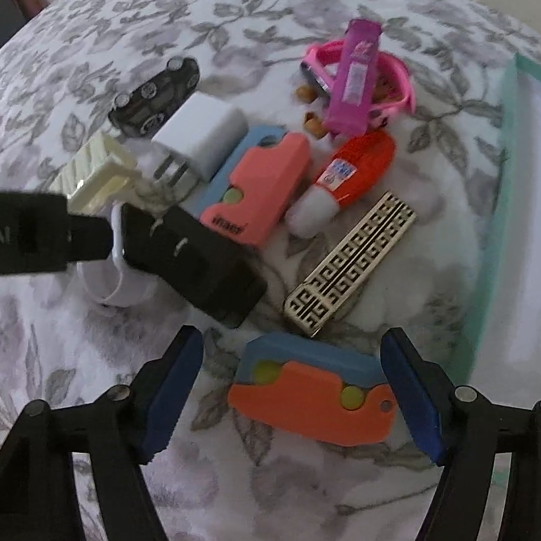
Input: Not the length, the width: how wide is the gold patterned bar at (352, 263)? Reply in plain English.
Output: The estimated width of the gold patterned bar at (352, 263) is 2.1 cm.
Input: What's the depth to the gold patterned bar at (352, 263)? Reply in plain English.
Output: The gold patterned bar at (352, 263) lies at roughly 14.1 cm from the camera.
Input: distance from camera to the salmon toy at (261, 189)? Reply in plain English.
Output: The camera sees the salmon toy at (261, 189) at a depth of 15.2 cm.
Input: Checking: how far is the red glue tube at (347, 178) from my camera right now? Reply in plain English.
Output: The z-distance from the camera to the red glue tube at (347, 178) is 15.2 cm.
